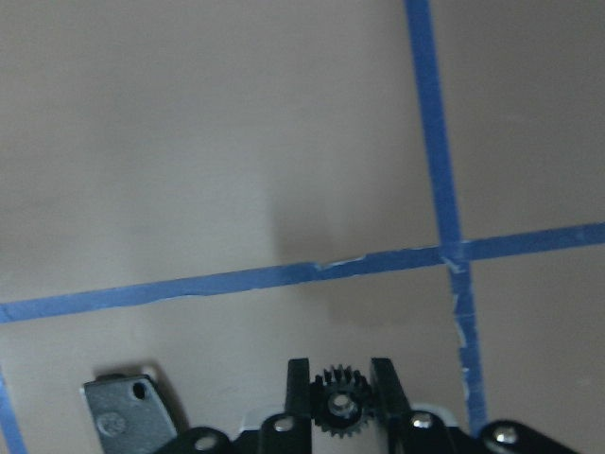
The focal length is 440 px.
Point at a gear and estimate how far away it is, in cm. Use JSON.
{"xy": [341, 392], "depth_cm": 13.5}
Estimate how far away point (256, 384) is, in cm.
21.5
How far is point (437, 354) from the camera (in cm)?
20.7
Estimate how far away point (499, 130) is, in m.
0.184
